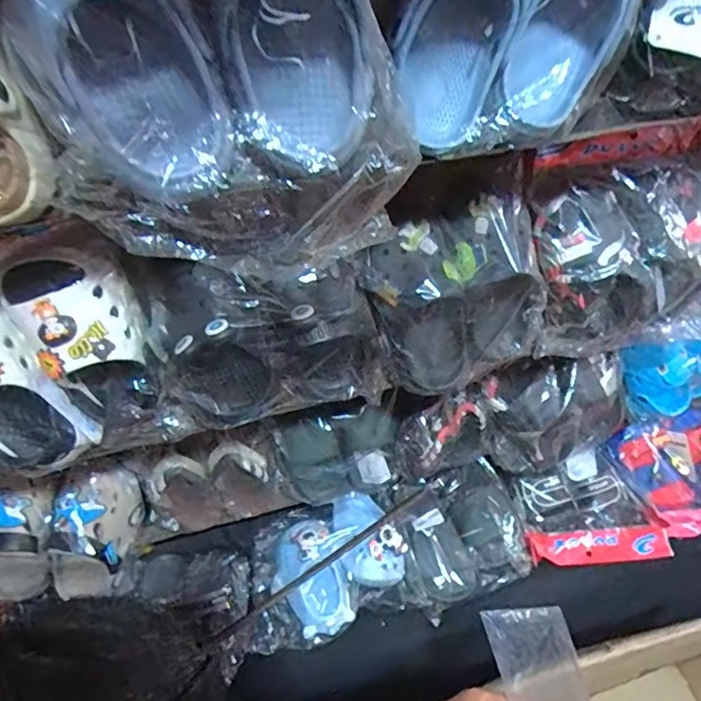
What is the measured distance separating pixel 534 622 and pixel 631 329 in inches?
11.95

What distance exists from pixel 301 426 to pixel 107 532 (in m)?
0.265

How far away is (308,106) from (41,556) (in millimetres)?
597

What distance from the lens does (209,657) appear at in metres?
0.620

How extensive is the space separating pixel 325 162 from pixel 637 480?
26.86 inches

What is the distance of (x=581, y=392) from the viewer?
69.8cm

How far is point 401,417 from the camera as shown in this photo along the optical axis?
673 millimetres

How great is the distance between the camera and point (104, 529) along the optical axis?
0.672 metres

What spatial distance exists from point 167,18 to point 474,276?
0.305 meters

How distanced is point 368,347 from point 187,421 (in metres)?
0.187

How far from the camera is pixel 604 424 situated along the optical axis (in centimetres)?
74.8

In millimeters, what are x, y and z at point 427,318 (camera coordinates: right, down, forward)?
(71, -29, 498)

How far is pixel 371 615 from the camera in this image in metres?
0.702

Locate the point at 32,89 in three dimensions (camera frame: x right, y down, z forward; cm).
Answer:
(-16.7, -13.8, 30.4)

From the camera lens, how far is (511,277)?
48.7 centimetres

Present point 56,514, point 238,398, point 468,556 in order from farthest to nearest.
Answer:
point 468,556
point 56,514
point 238,398

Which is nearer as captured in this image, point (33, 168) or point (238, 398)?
point (33, 168)

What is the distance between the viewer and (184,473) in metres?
0.672

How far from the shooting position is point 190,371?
47.6cm

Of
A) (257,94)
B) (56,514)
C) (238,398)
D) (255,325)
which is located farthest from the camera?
(56,514)

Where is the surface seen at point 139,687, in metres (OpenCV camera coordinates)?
(-0.223, 0.358, 0.592)

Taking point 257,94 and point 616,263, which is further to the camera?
point 616,263

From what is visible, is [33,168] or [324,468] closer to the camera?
[33,168]
